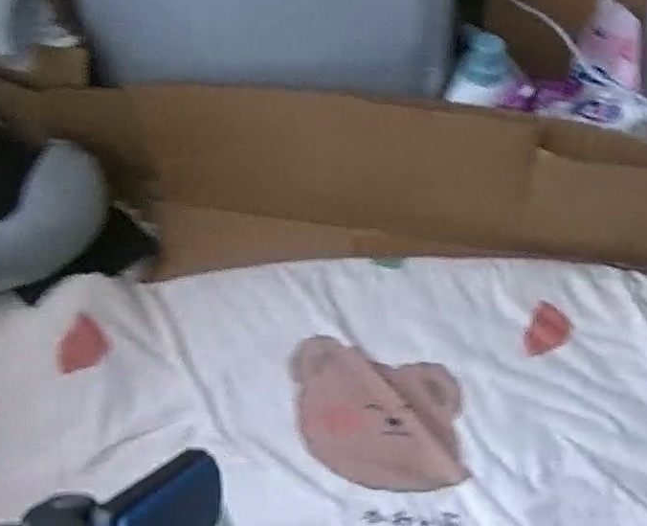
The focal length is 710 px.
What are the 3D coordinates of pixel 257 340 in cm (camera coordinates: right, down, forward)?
(-8.0, 9.3, 85.4)

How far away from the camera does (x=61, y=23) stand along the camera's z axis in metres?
0.82

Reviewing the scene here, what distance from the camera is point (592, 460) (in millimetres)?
731

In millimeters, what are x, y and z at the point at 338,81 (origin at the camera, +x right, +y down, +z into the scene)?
(14, -219, 844)

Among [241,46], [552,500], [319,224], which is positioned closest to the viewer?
[552,500]

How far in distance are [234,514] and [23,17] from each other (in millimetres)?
614

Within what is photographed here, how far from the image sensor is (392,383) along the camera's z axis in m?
0.81

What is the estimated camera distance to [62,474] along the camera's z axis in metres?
0.76

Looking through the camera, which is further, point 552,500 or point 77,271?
point 77,271

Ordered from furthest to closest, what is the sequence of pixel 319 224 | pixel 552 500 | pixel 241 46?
pixel 319 224, pixel 241 46, pixel 552 500

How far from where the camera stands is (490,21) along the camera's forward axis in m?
1.00

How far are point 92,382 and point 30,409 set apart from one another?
3.41 inches

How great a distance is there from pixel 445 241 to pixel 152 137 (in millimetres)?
417

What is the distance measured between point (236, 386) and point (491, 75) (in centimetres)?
48.3

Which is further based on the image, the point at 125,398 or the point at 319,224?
the point at 319,224

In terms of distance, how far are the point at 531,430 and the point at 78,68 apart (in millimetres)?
699

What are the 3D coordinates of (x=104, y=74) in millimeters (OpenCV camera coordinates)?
(-300, -249, 901)

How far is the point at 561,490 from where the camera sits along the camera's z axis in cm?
71.5

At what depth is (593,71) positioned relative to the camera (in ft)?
2.71

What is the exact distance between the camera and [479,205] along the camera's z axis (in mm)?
860

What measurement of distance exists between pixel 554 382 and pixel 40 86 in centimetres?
74.4

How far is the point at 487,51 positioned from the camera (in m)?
0.83
